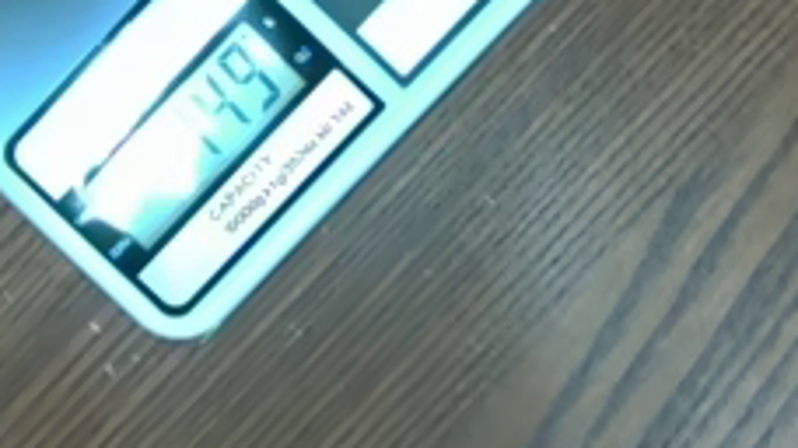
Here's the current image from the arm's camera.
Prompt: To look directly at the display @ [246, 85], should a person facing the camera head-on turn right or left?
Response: right

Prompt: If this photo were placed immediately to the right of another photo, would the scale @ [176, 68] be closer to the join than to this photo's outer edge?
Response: yes

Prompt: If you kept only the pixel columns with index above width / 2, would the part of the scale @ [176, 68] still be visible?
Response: no

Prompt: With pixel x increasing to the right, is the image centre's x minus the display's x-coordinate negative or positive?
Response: positive

